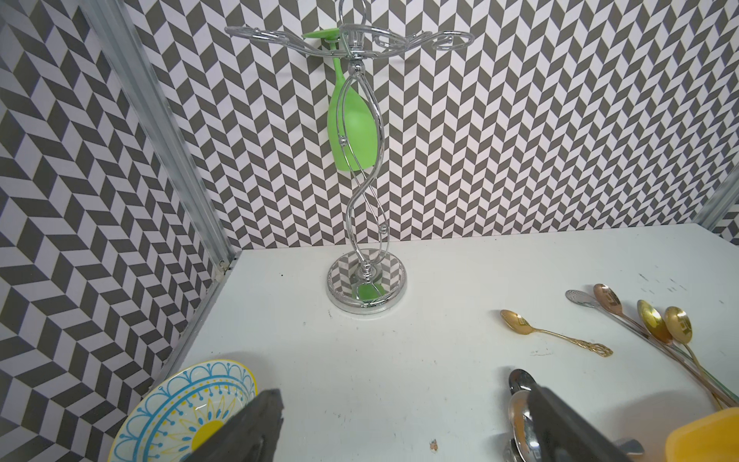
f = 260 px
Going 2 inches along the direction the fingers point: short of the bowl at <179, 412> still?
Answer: Yes.
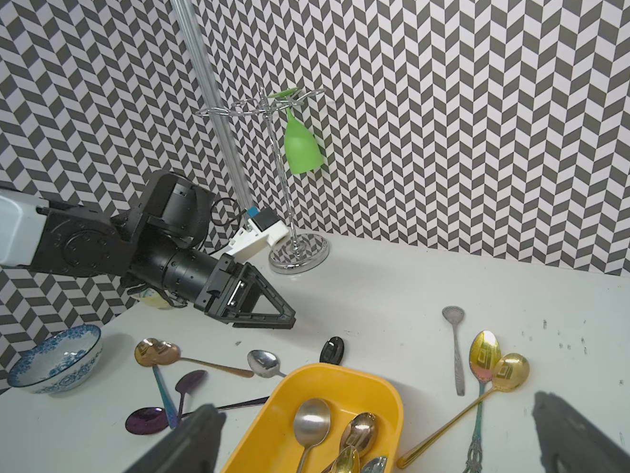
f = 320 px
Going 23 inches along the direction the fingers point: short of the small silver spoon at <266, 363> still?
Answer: No.
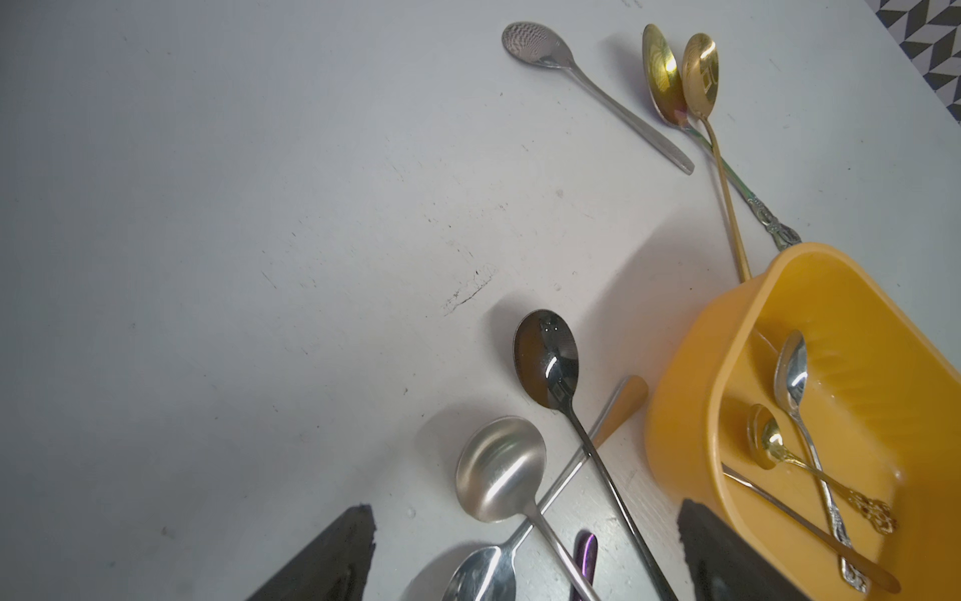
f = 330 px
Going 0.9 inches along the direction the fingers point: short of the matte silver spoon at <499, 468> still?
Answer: Yes.
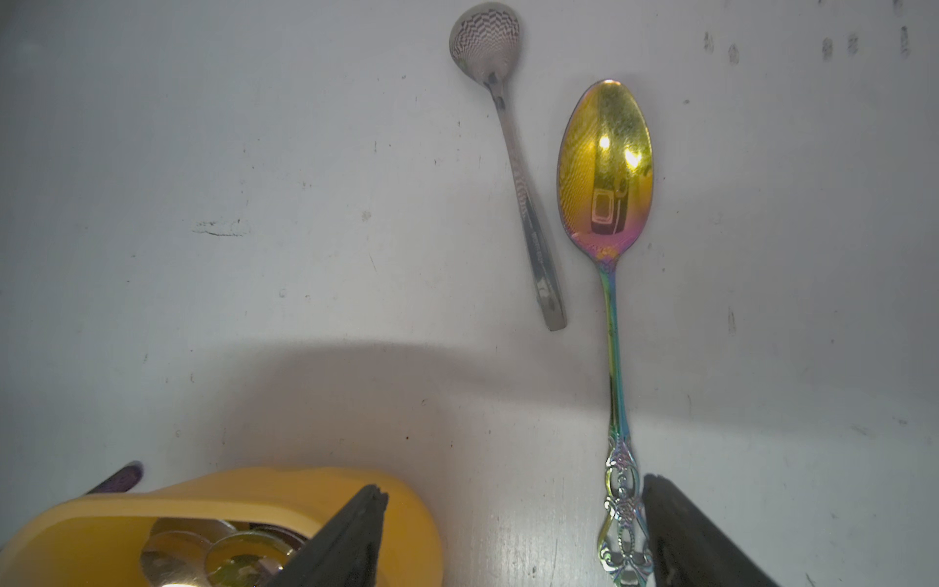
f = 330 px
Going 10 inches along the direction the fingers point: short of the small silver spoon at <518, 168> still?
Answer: No.
